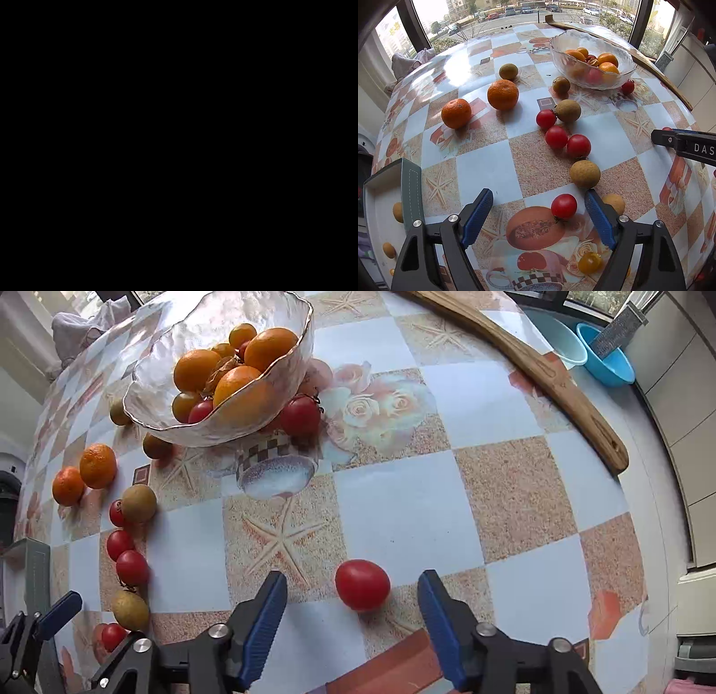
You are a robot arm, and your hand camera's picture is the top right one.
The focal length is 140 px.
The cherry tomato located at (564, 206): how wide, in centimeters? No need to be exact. 2
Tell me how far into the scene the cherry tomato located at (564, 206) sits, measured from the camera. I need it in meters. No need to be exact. 0.10
